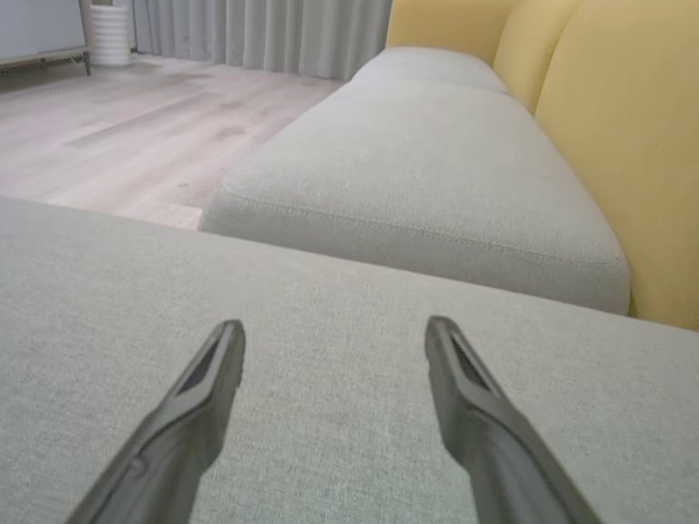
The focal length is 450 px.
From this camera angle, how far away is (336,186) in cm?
59.1

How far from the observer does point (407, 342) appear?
277mm

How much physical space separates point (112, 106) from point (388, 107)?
5.796ft

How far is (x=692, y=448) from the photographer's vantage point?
0.764 ft

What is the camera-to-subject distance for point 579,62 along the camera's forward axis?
108.1 cm

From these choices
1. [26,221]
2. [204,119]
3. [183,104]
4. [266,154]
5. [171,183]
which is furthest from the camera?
[183,104]

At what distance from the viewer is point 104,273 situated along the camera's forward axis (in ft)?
0.999

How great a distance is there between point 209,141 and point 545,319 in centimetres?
176.1

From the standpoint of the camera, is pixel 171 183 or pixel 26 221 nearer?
pixel 26 221

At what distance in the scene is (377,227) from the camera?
55.3 cm

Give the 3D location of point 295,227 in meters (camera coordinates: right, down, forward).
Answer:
(-0.068, -0.043, 0.562)

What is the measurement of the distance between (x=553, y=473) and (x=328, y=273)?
0.289 m

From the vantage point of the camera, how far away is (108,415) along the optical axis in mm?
198

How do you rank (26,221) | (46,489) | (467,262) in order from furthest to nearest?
(467,262)
(26,221)
(46,489)

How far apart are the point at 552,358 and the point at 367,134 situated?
548 millimetres

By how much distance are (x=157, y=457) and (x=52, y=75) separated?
3348mm

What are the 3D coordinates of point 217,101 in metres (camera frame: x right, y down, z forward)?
(-0.721, -0.869, 2.478)

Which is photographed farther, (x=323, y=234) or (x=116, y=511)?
(x=323, y=234)

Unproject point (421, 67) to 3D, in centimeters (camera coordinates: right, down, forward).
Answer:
(26.9, -73.6, 177.4)

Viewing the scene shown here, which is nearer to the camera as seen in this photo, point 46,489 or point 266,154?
point 46,489

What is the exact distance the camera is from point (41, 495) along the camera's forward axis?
6.40 inches

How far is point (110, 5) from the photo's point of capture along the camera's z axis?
121.39 inches

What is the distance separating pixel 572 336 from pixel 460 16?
2.576 m
